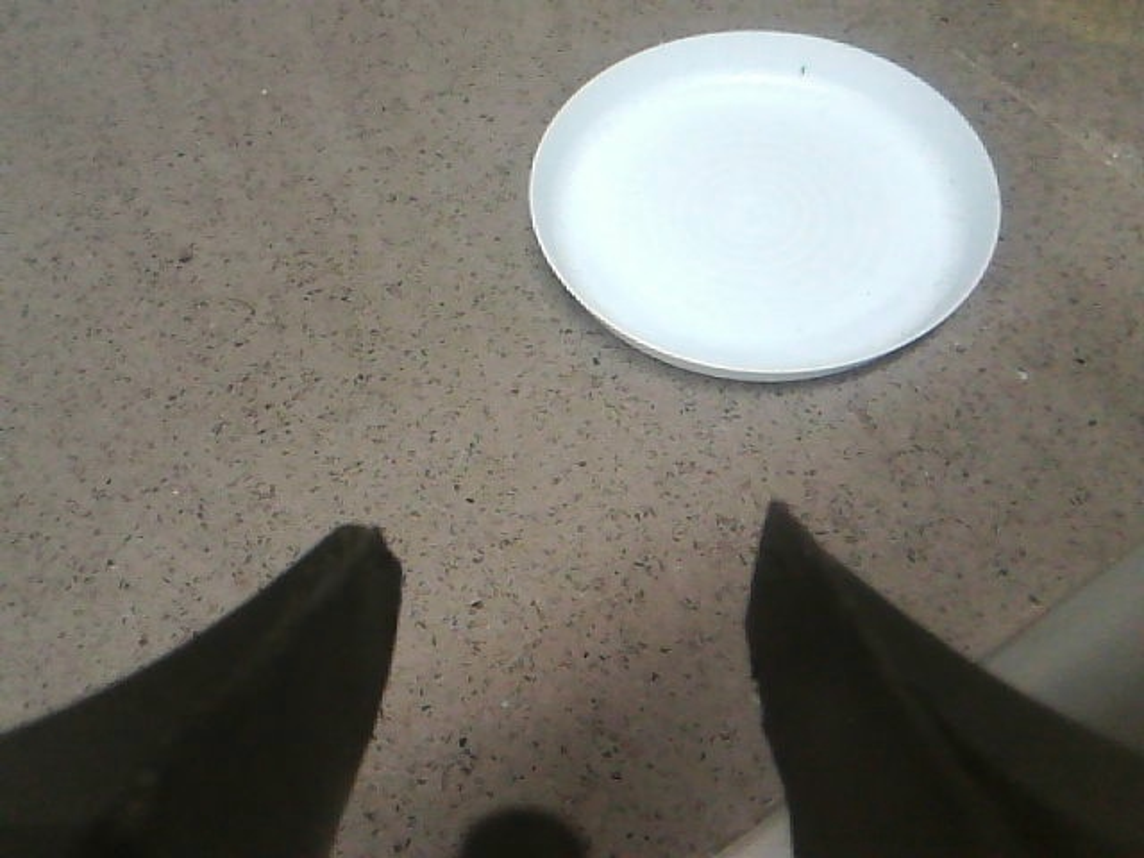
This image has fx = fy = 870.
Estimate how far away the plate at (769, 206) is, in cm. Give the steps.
Physical span ≈ 18.1 cm
Opposite edges: (531, 206), (1000, 206)
Span in pixels = 1000 − 531 = 469 px
Distance from the camera = focal length × physical span / span in pixels = 870 × 18.1 / 469 = 33.6 cm
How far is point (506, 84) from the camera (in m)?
0.421
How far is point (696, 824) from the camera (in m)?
0.249
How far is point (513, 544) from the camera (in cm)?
29.7
